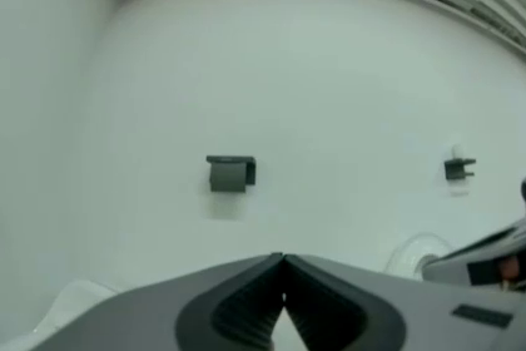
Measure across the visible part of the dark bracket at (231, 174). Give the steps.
Physical span: about 13.0 cm
Edge pixels: (231, 156), (231, 192)
Span in pixels = 192 - 156 = 36 px
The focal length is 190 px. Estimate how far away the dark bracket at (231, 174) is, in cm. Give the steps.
Distance from the camera = focal length * physical span / span in pixels = 190 * 13.0 / 36 = 68.6 cm
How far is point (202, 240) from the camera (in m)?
0.703
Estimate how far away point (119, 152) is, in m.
0.735
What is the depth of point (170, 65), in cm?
81.9
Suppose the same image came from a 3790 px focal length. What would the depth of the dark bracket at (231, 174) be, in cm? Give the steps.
Distance from the camera = focal length * physical span / span in pixels = 3790 * 13.0 / 36 = 1368.6 cm
